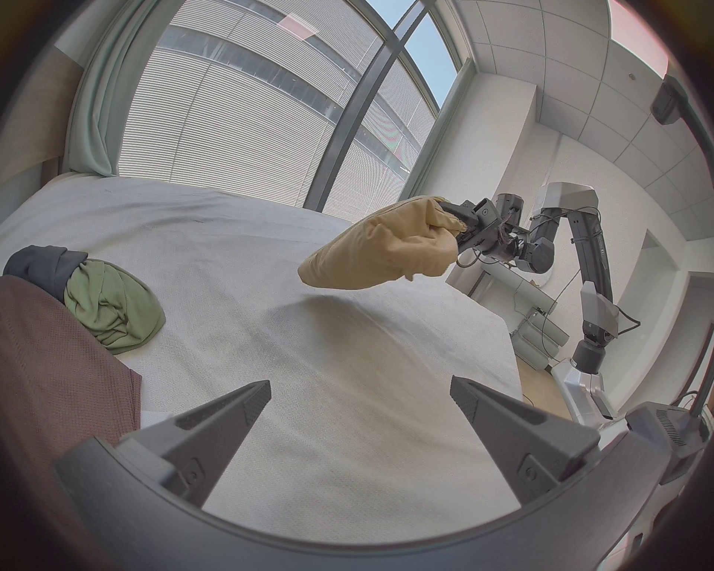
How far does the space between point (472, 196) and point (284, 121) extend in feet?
5.856

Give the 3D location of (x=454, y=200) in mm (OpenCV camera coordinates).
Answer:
(1009, -888, 1760)

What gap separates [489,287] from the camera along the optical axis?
2.182m

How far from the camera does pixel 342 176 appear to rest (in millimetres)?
1392

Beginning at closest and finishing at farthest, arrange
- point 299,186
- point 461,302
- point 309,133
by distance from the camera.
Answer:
point 461,302, point 309,133, point 299,186

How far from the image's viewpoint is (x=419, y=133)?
160.7cm

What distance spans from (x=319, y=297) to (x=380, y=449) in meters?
0.268

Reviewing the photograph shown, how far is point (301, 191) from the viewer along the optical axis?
131.2cm

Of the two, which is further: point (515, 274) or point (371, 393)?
point (515, 274)

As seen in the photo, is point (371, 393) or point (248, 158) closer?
point (371, 393)

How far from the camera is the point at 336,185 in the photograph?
1413 mm

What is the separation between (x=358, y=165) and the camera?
142.2cm

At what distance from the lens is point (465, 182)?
1.681m

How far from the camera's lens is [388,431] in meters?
0.184

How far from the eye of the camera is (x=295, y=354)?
22.8 cm

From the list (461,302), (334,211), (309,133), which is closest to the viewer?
(461,302)

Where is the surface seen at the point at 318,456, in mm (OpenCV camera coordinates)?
(-34, 152, 136)

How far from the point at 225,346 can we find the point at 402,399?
9.14 inches

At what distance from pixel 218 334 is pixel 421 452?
0.898ft

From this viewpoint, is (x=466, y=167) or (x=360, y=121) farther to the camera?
(x=466, y=167)

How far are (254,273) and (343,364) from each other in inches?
9.11

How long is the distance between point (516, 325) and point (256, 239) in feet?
9.564

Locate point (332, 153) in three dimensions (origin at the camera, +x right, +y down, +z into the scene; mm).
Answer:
(-178, -965, 1226)
